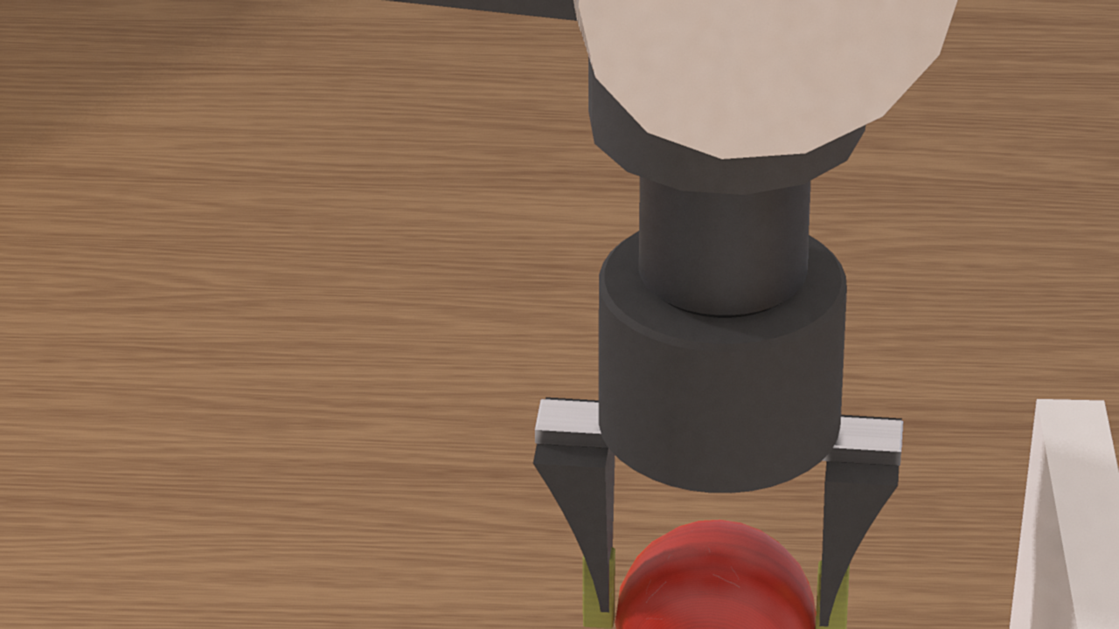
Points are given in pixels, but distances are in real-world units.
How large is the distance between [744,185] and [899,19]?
6.8 centimetres

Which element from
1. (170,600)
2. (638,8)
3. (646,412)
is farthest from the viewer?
(170,600)

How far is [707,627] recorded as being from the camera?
1.090 meters

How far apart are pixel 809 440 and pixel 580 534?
0.272 ft

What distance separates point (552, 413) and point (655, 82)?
16.5cm

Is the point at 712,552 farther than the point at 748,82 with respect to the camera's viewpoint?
Yes

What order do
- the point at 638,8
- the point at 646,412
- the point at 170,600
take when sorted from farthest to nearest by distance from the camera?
1. the point at 170,600
2. the point at 646,412
3. the point at 638,8

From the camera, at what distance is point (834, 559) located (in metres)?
1.083

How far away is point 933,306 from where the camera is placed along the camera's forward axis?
3.287 metres

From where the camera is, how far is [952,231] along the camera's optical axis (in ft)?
11.127

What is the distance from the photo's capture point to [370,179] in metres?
3.443

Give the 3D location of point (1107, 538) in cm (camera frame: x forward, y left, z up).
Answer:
(103.5, -15.4, -6.3)

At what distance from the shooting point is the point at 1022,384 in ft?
10.459

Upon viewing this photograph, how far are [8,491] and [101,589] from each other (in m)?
0.156

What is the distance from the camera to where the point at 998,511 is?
9.954 feet

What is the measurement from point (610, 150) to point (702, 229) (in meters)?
0.034

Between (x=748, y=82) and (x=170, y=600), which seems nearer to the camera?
(x=748, y=82)

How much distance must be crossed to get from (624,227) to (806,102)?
2433mm

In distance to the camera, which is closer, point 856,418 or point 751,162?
point 751,162

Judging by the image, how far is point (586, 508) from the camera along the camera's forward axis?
1078 mm

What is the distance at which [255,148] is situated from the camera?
348.3 cm

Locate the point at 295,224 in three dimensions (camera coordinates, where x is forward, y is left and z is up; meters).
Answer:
(3.375, 0.242, 0.083)

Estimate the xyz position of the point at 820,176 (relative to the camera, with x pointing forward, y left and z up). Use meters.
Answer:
(3.467, -0.246, 0.130)
